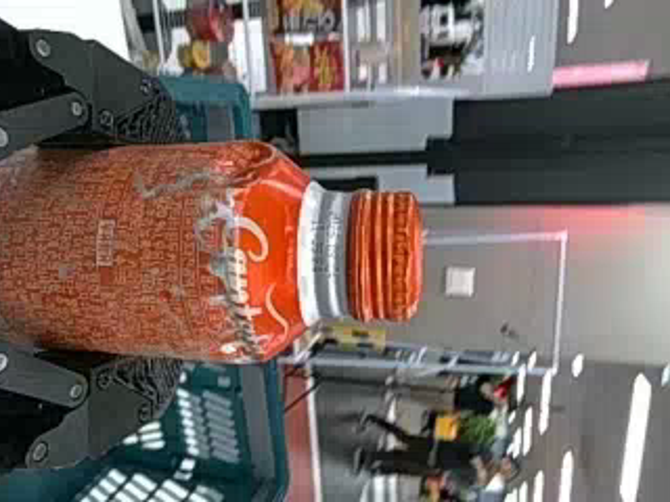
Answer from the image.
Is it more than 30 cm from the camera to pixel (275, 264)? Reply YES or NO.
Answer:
NO.
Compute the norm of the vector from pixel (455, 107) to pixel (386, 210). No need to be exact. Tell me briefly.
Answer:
Straight-line distance, pixel (455, 107) to pixel (386, 210): 130 cm.
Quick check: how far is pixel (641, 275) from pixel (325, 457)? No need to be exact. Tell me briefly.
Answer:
Measured in 3D, the distance from pixel (641, 275) to pixel (325, 457) is 275 cm.
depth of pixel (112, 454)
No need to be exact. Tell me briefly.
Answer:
From where the picture was taken, pixel (112, 454) is about 58 cm away.
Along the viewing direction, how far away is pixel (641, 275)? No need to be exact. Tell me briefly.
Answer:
Pixel (641, 275) lies at roughly 188 cm from the camera.
